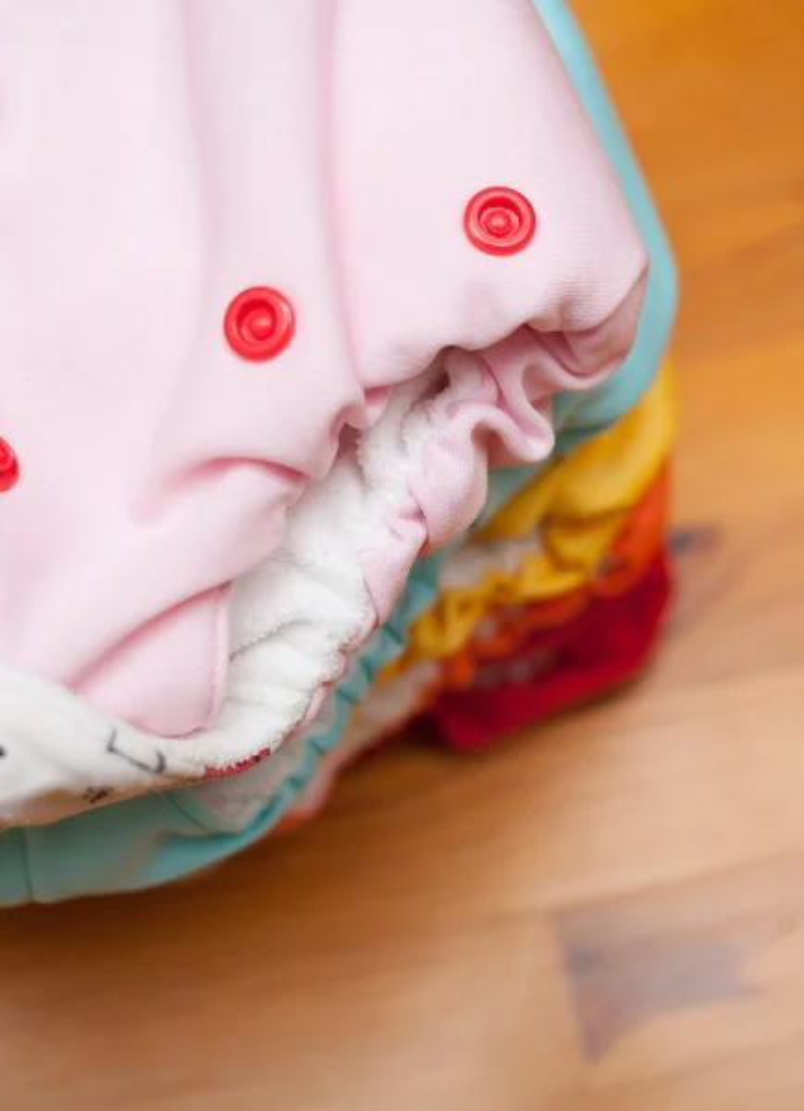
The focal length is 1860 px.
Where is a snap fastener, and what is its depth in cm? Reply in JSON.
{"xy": [501, 221], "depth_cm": 31.2}
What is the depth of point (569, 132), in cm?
32.2
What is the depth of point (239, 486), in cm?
30.1
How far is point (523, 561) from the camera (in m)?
0.401
